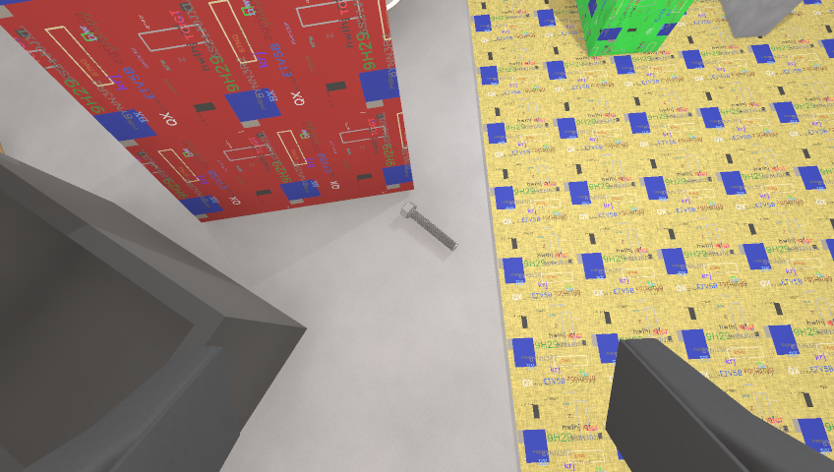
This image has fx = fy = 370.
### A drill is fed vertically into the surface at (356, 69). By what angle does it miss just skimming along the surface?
About 16 deg

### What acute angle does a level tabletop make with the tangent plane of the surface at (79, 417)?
About 0 deg

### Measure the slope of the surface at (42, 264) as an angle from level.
About 90 deg

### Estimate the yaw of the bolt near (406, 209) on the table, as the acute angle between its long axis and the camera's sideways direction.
About 41 deg

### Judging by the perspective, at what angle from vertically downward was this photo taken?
About 17 deg

